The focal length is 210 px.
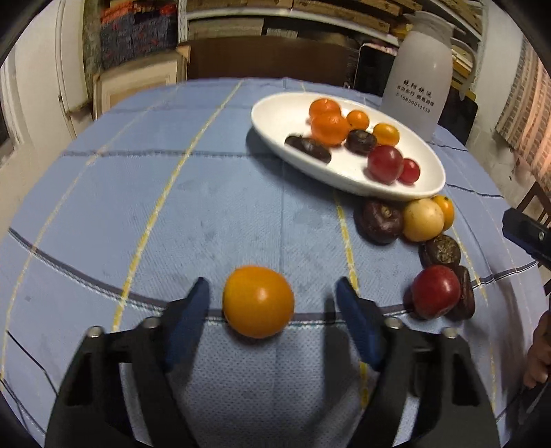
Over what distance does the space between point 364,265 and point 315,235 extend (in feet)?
0.144

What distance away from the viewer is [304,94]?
29.4 centimetres

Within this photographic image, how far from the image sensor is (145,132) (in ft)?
0.834

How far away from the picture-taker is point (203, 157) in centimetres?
21.5

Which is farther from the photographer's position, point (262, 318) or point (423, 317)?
point (423, 317)

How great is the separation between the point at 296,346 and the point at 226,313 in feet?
0.150

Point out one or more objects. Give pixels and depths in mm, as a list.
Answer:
- red fruit [436, 292]: 100 mm
- round orange fruit [258, 301]: 93 mm

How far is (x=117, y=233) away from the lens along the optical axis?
0.471ft

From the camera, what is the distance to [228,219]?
0.163 m

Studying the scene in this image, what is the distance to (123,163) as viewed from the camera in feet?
0.668

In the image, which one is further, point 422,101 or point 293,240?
point 422,101

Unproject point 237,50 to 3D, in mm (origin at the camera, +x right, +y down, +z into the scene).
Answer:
(-175, -880, 777)

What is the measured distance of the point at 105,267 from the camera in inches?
4.86

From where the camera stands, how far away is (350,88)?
93.2 cm

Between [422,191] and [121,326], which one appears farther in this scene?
[422,191]

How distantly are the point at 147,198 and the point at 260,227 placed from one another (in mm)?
110

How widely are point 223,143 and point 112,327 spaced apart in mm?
220

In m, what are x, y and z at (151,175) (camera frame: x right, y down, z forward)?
(-0.126, -0.053, 0.191)
